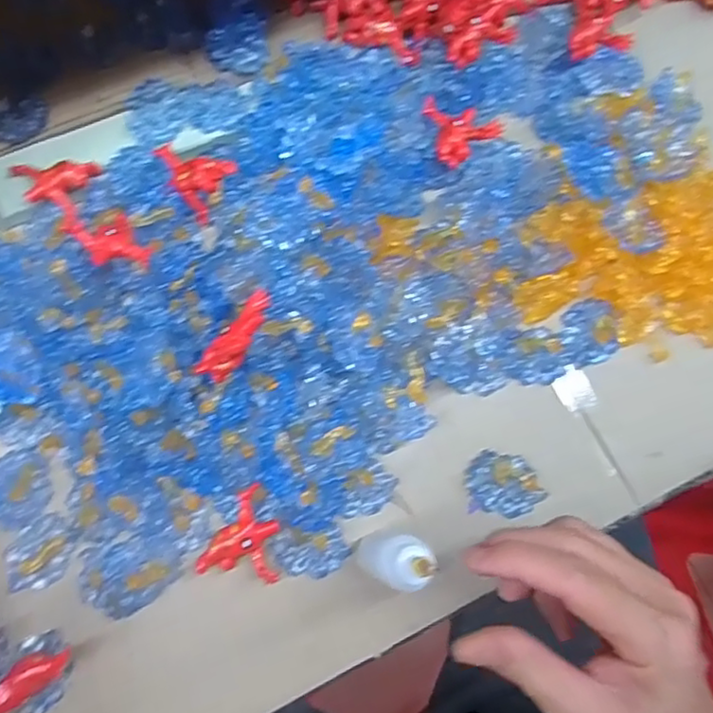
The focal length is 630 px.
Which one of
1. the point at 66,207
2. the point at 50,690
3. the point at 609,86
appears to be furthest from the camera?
the point at 609,86

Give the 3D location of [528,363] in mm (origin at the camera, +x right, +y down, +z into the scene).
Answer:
(94, 3, 350)

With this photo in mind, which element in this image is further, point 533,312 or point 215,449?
point 533,312

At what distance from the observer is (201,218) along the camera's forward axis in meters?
0.354

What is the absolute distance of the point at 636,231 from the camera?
35.5 centimetres

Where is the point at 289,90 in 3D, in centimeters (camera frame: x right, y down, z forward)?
(-4.0, -15.5, 36.1)

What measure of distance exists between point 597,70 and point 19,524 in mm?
419

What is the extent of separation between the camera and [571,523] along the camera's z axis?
0.278 metres

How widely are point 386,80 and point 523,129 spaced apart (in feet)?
0.293

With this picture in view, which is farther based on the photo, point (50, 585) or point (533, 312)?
point (533, 312)

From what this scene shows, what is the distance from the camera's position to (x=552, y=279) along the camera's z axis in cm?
35.3

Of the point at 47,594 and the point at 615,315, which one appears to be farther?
the point at 615,315

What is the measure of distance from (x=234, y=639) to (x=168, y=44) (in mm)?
339

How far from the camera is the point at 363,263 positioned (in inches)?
12.82

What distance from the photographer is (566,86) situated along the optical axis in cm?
39.6

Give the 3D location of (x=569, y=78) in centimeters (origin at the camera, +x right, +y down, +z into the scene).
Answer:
(13.2, -17.3, 39.8)

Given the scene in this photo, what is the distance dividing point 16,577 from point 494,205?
31.6 centimetres

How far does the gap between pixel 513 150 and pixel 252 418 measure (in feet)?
0.739

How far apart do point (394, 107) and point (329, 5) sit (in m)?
0.073

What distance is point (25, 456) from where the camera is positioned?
1.032 feet

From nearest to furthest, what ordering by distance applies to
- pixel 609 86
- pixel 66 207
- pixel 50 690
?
pixel 50 690
pixel 66 207
pixel 609 86

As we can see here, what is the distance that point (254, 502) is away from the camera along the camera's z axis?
0.315m

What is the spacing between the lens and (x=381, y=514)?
0.325 meters
